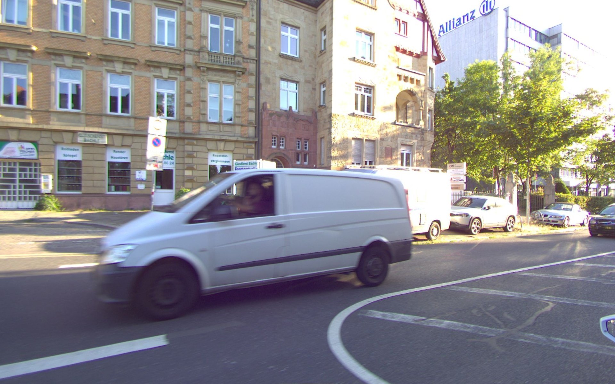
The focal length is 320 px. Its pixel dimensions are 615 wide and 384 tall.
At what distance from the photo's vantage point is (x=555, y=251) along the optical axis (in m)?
8.57

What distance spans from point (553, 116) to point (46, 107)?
26301 mm

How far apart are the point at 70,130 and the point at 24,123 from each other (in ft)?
6.53

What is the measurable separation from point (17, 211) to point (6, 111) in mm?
5719

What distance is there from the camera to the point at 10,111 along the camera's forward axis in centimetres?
1568

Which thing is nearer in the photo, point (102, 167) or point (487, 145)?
point (102, 167)

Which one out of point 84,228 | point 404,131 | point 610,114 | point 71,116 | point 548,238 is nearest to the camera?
point 84,228

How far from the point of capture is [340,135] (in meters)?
20.3

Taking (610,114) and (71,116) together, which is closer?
(71,116)

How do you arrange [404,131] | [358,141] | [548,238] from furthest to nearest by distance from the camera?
[404,131]
[358,141]
[548,238]

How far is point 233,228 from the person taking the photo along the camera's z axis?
13.4 feet

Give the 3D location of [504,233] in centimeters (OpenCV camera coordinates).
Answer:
(828, 159, 1343)

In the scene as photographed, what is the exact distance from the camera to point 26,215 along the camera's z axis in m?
12.8

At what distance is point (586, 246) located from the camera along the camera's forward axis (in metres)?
9.60

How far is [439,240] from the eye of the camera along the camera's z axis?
10726 millimetres

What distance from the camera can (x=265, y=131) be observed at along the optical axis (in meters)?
19.6

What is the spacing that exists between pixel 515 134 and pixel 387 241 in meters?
14.9

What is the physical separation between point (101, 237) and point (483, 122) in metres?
17.8

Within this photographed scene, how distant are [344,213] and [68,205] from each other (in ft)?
54.3

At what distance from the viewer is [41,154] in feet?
52.8

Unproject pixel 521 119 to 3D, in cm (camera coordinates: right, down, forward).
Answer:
(1059, -361, 1579)

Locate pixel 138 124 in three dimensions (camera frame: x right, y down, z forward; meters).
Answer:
(-9.39, -3.68, 17.28)

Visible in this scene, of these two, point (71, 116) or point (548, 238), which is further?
point (71, 116)
